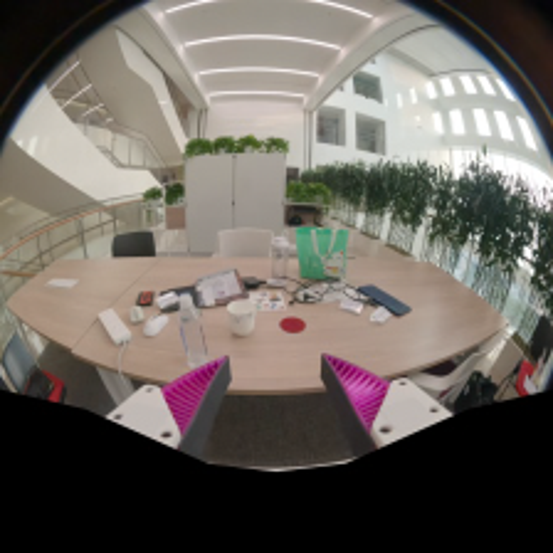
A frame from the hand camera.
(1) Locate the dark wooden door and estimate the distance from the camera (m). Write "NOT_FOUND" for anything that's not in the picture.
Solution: NOT_FOUND
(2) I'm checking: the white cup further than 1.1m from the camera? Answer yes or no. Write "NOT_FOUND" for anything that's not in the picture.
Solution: No.
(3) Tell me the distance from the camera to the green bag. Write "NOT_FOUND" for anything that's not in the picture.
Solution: ~1.04m.
